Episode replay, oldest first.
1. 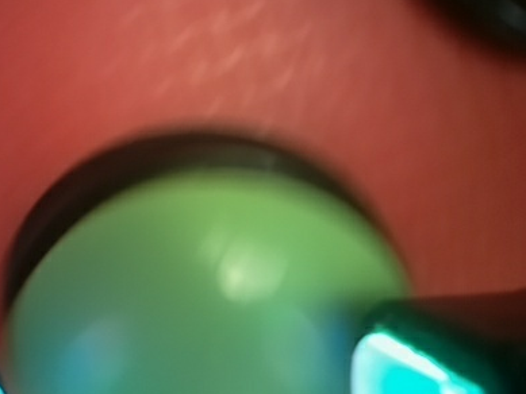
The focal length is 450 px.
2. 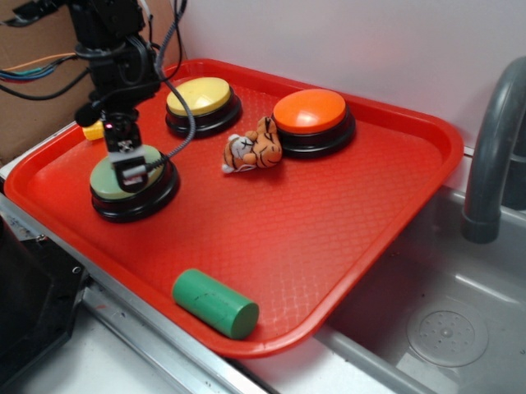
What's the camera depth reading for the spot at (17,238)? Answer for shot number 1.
Roughly 99 mm
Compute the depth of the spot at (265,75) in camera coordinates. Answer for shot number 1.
Roughly 109 mm
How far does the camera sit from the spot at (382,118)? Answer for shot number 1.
Roughly 117 mm
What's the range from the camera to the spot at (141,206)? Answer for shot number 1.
Roughly 78 mm
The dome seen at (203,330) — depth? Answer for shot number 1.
Roughly 78 mm
